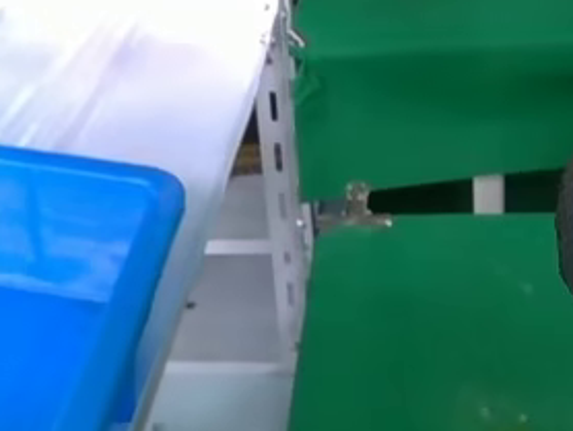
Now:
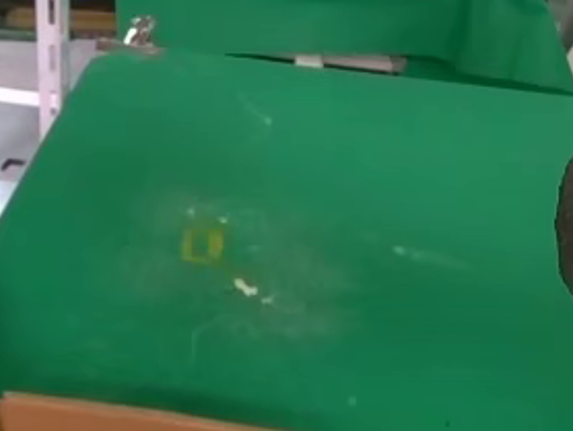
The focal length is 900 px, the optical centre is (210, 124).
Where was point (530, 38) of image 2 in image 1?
out of view
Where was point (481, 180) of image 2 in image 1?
out of view
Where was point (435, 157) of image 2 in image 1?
out of view
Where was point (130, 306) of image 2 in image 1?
out of view
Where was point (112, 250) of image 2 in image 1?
out of view
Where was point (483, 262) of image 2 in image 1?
out of view
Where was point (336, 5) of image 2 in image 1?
[517, 117]
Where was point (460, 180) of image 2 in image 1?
out of view
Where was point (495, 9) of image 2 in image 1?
out of view
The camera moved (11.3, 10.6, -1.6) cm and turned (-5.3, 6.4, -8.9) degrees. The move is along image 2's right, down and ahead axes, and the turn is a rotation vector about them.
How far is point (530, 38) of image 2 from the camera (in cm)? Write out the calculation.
In image 1: out of view, so can't triangulate
Estimated depth ≈ 130.0 cm
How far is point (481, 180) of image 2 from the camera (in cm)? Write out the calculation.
In image 1: out of view, so can't triangulate
Estimated depth ≈ 77.1 cm
